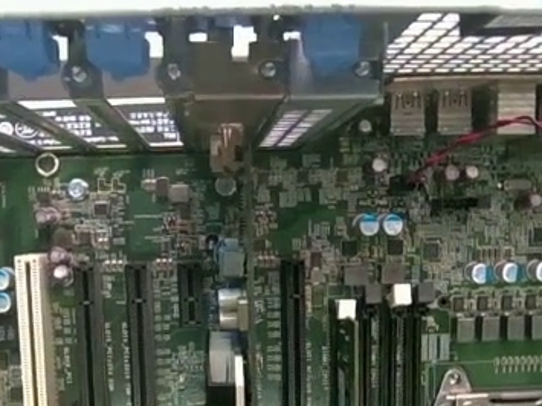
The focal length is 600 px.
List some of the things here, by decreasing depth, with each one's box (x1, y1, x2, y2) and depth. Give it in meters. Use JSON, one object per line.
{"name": "black memory slot", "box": [177, 263, 203, 327], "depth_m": 0.240}
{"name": "blue plastic clip", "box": [301, 14, 363, 76], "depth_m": 0.118}
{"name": "blue plastic clip", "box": [84, 20, 151, 81], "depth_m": 0.117}

